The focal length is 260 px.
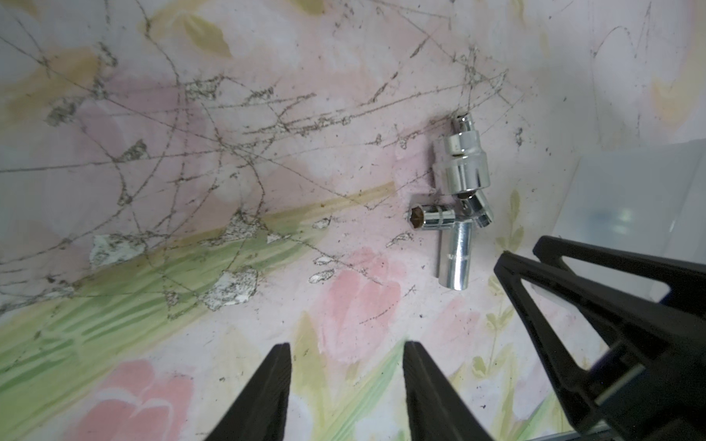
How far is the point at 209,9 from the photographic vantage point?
0.358 ft

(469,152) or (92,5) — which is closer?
(92,5)

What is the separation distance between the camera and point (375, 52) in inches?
5.70

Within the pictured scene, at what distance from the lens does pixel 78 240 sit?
10.5 centimetres

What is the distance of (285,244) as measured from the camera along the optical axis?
0.470ft

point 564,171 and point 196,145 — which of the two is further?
point 564,171

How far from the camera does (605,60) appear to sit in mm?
239

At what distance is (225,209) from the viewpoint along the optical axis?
0.417ft

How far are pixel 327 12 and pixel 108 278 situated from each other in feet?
0.514

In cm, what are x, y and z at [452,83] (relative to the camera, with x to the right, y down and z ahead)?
(6.5, -8.5, 17.1)

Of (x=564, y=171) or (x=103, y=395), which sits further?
(x=564, y=171)

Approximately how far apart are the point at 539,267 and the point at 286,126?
15.2cm

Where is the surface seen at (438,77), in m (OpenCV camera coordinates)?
(0.055, -0.086, 0.166)

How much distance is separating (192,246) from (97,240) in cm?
3.5

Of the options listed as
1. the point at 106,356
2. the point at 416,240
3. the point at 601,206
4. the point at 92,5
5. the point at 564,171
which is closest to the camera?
the point at 92,5

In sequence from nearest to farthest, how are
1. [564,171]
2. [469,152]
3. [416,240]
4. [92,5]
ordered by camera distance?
[92,5] → [469,152] → [416,240] → [564,171]

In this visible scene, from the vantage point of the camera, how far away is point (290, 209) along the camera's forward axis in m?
0.141

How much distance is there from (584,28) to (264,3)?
0.262 meters

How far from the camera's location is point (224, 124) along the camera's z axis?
0.120m

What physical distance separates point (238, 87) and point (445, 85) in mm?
127

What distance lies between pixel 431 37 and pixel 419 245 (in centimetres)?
12.5

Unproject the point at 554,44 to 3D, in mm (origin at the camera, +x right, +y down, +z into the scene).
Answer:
(160, -131, 207)

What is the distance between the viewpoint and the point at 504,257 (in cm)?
16.3
